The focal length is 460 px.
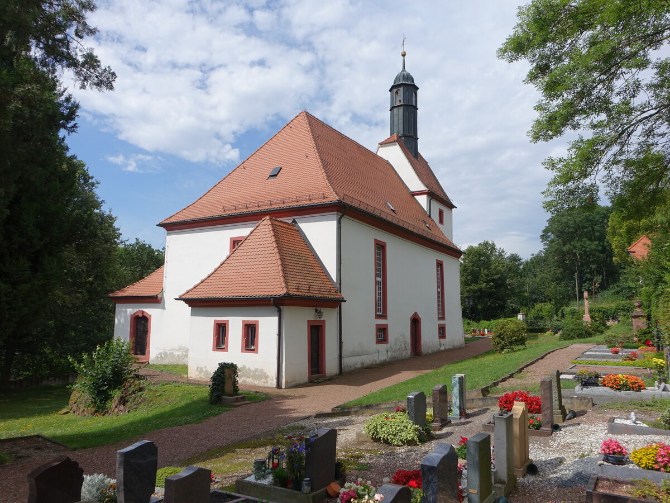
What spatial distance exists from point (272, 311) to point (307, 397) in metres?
3.26

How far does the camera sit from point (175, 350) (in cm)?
2145

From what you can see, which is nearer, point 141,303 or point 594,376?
point 594,376

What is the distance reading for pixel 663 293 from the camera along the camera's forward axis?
15906mm

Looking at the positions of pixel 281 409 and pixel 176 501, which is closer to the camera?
pixel 176 501

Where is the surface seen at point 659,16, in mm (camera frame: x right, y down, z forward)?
(7433, -5375, 10539)

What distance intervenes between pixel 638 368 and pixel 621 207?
17.8ft

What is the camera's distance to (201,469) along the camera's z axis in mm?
4398

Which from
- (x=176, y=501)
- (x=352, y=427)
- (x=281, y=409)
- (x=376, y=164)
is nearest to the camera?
(x=176, y=501)

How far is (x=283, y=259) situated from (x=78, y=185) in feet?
43.6

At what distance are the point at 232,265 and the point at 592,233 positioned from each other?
69756mm

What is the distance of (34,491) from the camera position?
4.46 meters

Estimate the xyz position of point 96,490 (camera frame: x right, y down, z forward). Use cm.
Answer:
(-259, 260, 501)

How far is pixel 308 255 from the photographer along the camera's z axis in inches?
726

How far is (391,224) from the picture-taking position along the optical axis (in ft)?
72.2

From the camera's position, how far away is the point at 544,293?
224 feet

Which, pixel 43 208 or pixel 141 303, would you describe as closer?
pixel 43 208

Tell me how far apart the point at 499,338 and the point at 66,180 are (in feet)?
65.3

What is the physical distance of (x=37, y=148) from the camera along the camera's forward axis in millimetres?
10242

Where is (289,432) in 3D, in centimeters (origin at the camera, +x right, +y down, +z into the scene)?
(-97, 386, 982)

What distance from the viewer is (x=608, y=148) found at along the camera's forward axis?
12.1 m

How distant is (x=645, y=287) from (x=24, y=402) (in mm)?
26874

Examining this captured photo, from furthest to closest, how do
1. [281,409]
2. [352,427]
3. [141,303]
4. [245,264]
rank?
[141,303]
[245,264]
[281,409]
[352,427]
